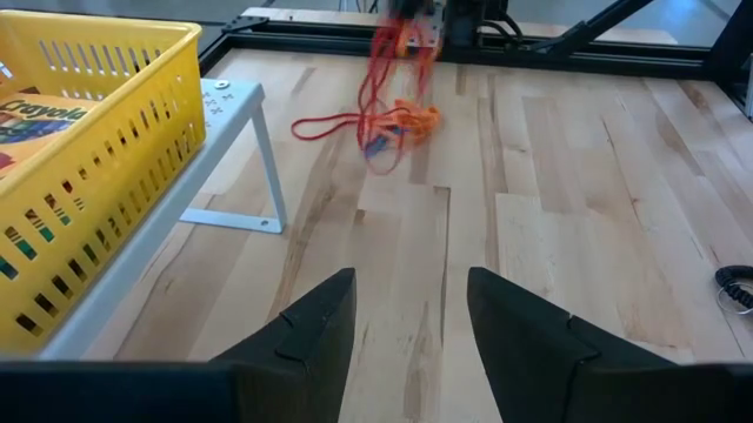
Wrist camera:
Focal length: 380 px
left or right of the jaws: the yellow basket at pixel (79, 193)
left
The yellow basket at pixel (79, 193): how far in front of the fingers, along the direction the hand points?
approximately 24 millimeters
